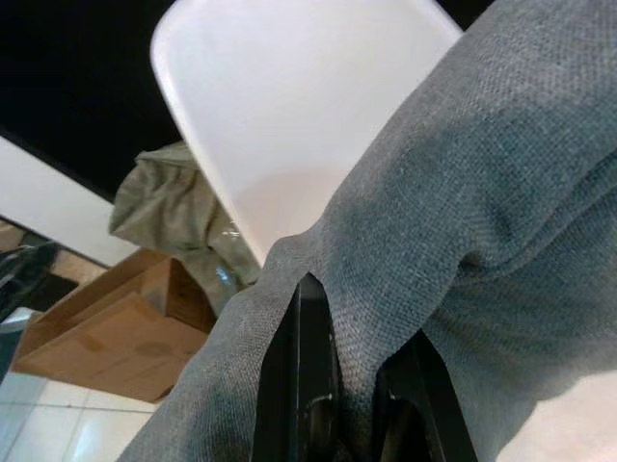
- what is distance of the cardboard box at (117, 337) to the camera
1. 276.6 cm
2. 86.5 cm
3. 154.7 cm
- 2
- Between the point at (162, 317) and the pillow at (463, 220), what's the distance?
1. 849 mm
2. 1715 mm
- 1
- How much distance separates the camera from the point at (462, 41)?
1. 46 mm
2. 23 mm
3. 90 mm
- 3
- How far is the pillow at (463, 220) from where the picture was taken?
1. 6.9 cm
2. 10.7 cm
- 1
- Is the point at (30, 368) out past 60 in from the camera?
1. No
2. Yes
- 1
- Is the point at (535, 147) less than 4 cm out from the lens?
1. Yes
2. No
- 2
